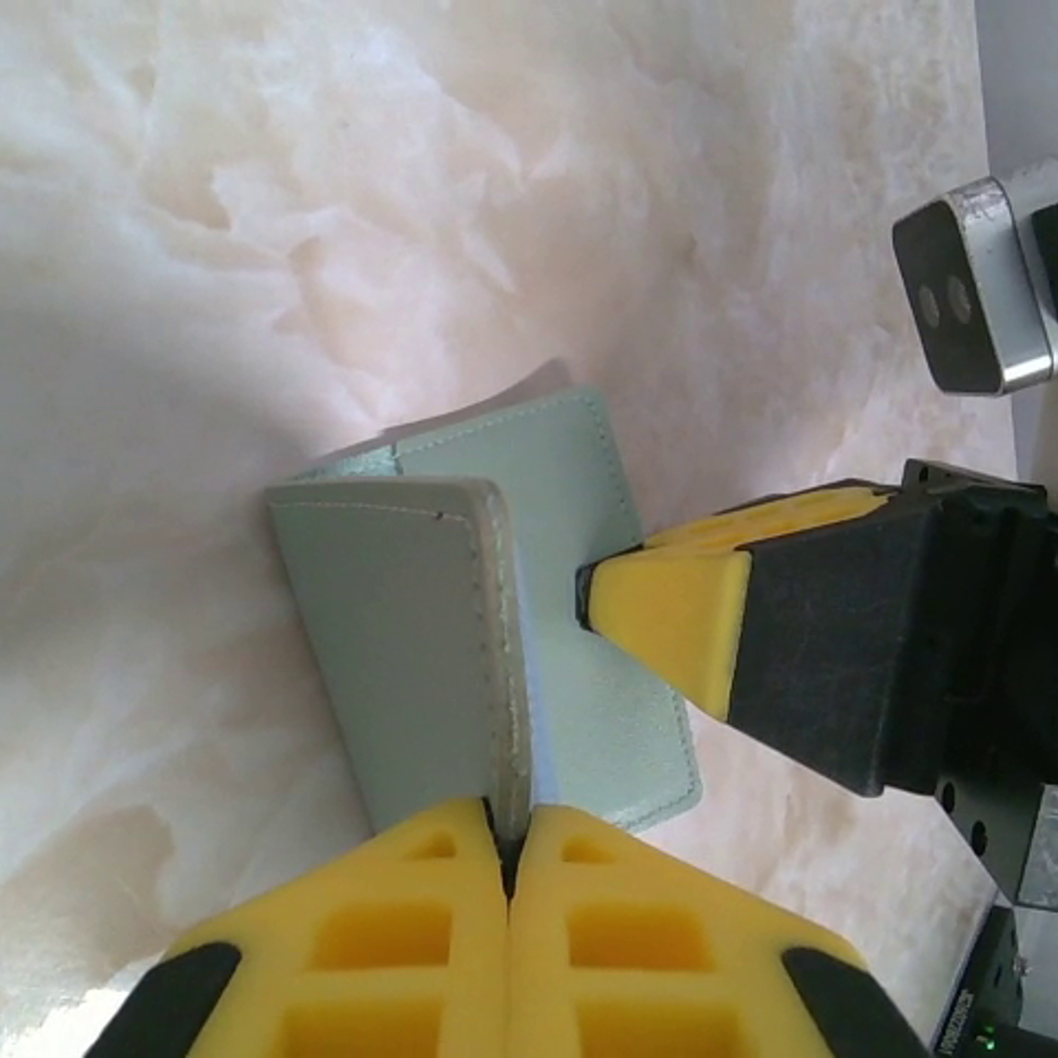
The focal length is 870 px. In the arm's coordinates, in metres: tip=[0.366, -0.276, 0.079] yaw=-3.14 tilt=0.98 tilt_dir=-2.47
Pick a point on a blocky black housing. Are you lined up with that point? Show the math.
Blocky black housing: pixel (915, 640)
Where the gripper would land, going straight down: (201, 777)
Gap right in the image ≈ 0.105 m
Gap up in the image ≈ 0.021 m
Image right, in the arm's axes = (cos(yaw), sin(yaw)) = (cos(-3.14), sin(-3.14)) = (-1.000, -0.002)
Image up, in the arm's axes = (-sin(yaw), cos(yaw)) = (0.002, -1.000)
Move = gap right × image right + gap up × image up = 0.105 × (-1.000, -0.002) + 0.021 × (0.002, -1.000) = (-0.105, -0.021) m
Target = tip + move = (0.366, -0.276) + (-0.105, -0.021) = (0.261, -0.297) m
Length of the move = √((-0.105)² + (-0.021)²) = 0.107 m
Lined up (within 0.02 m)? 0.107 ≥ 0.02, so no
